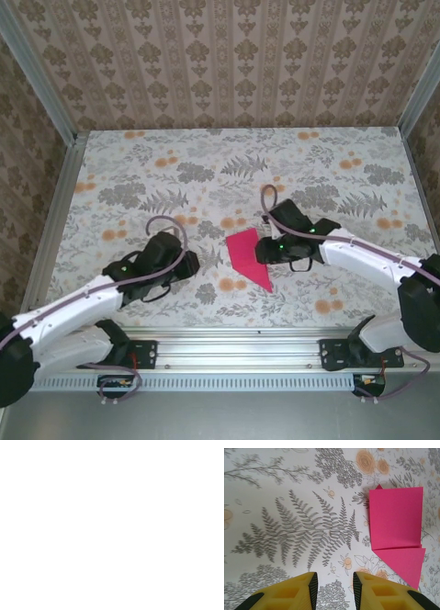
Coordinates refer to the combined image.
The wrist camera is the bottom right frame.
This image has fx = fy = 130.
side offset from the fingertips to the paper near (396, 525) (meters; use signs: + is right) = 0.102
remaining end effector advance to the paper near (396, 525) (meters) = 0.128
